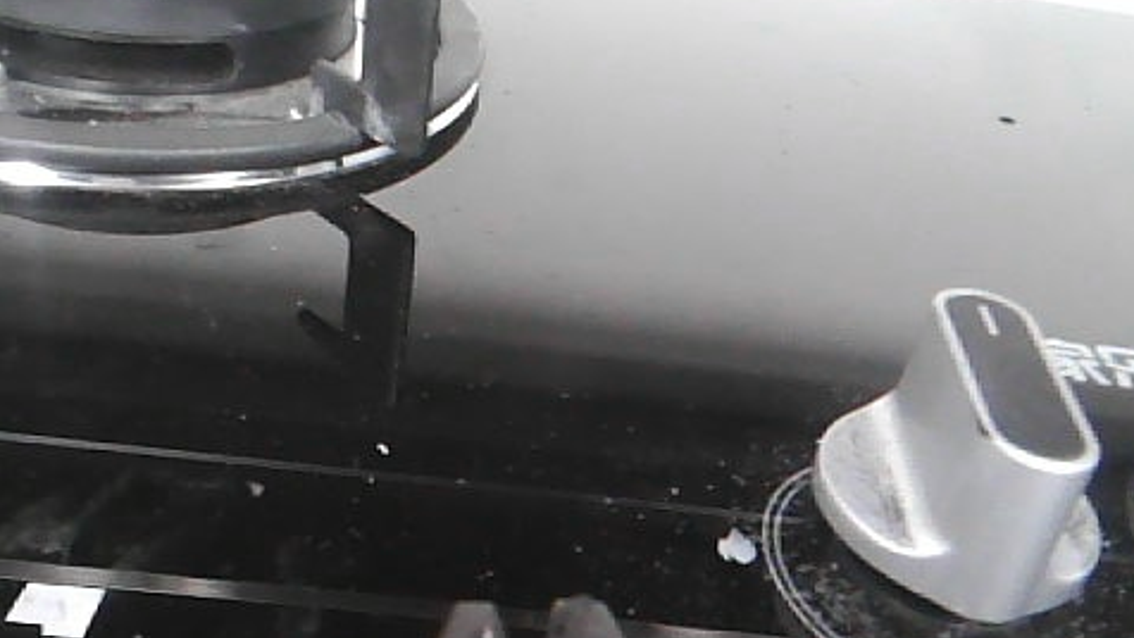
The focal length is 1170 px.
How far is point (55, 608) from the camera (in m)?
0.159
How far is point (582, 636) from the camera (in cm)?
9.8
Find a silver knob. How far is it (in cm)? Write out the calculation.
Position in the image: (951, 479)
Edges: (896, 580), (1059, 380)
Apparent size = √((1059 − 896)² + (580 − 380)²) = 258 px
True size ≈ 3.6 cm
Distance from the camera = focal length × true size ÷ apparent size = 1170 × 3.6 ÷ 258 = 16.3 cm
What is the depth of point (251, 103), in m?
0.276
